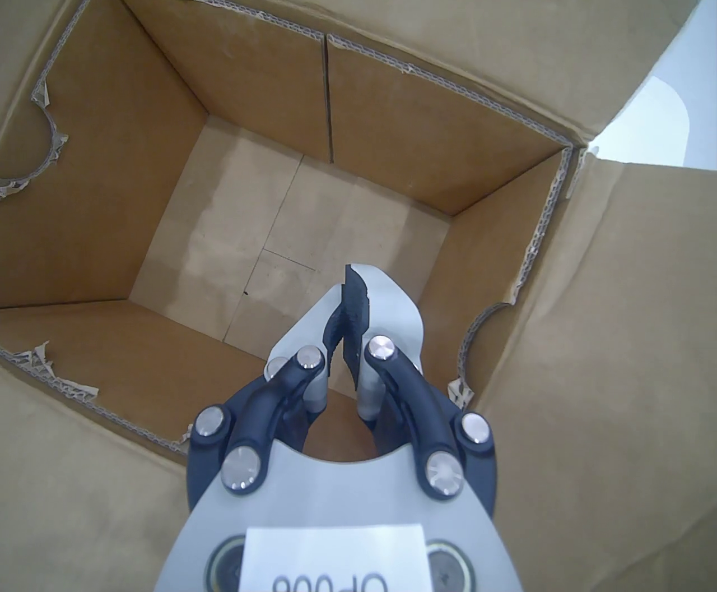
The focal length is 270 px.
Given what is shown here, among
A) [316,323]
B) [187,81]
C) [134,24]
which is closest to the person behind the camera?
[316,323]

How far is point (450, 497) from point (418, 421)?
0.057 ft

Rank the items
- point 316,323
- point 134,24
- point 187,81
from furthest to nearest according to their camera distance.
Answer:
point 187,81 → point 134,24 → point 316,323

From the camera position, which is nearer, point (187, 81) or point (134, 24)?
point (134, 24)

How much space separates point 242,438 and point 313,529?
25 millimetres

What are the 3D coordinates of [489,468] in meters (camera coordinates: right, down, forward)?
(0.035, 0.046, 0.064)

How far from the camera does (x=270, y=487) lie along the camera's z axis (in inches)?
2.18

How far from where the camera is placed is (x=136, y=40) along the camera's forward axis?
0.19 meters

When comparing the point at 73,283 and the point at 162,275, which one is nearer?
the point at 73,283

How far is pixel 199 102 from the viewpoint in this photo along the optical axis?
0.28 metres

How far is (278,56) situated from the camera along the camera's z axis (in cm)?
16.6

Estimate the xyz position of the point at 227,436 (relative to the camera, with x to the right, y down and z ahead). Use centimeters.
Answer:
(-3.1, 3.9, 6.8)

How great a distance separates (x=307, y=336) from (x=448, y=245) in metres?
0.21

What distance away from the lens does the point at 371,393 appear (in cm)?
8.6

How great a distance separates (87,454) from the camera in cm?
13.3

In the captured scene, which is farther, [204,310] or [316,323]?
[204,310]

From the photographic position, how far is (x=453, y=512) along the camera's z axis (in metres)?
0.05

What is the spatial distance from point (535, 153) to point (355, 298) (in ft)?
0.47

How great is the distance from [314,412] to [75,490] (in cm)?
15.4

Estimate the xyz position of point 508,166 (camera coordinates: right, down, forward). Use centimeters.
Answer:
(10.7, -7.8, 17.3)

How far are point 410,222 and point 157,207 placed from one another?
0.898 feet

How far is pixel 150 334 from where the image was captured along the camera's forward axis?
0.818 ft

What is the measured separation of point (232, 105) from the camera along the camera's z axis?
25.5 cm
